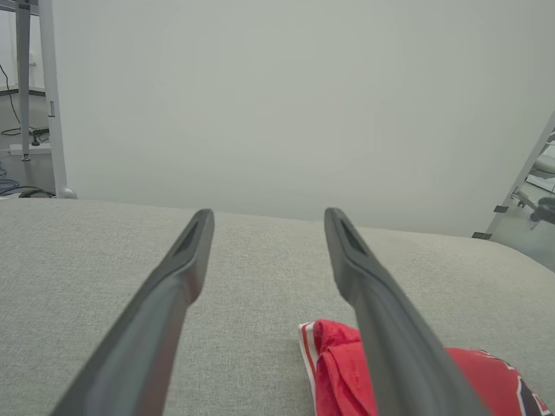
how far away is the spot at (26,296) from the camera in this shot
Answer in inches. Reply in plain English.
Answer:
The spot at (26,296) appears at a camera distance of 10.1 in.
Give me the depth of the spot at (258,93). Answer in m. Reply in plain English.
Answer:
The spot at (258,93) lies at roughly 0.627 m from the camera.
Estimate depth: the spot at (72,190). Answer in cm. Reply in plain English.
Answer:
The camera sees the spot at (72,190) at a depth of 69.4 cm.
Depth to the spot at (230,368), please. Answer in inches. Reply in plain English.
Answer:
The spot at (230,368) appears at a camera distance of 9.7 in.
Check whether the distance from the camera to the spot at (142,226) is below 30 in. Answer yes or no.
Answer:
yes
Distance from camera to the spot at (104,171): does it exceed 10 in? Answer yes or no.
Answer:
yes
